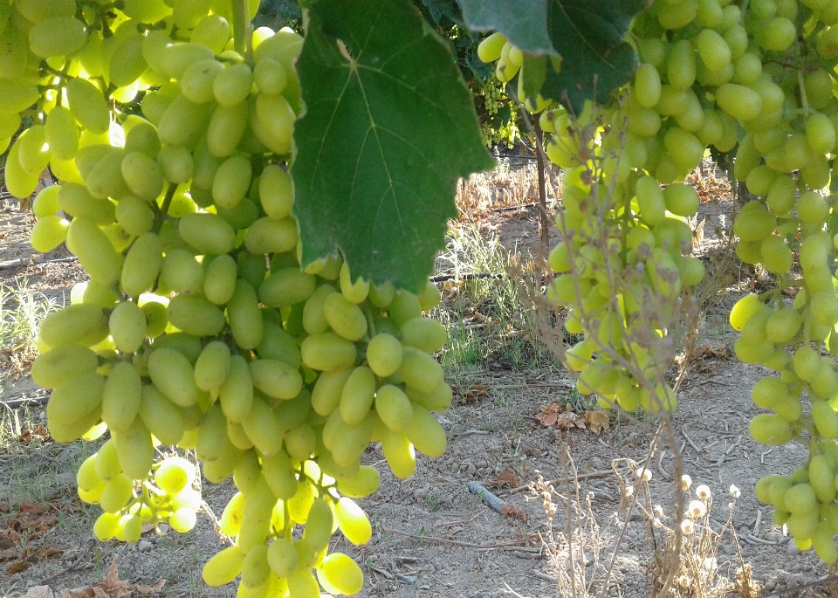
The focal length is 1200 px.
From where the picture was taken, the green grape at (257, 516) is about 432 millimeters away.
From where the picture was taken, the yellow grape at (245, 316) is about 404 millimeters away.
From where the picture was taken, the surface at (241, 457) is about 431 millimeters away.
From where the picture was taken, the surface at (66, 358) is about 401 millimeters away.
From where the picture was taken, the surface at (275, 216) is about 400 millimeters away.
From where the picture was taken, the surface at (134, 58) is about 429 millimeters away.
